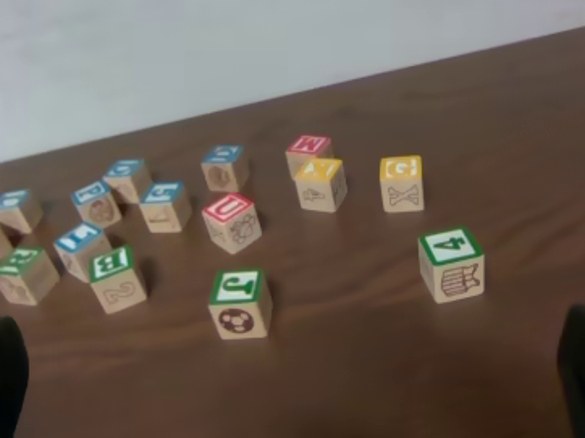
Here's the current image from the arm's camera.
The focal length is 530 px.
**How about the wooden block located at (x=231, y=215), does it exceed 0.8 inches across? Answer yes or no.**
yes

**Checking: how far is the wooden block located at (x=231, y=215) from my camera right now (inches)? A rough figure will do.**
15 inches

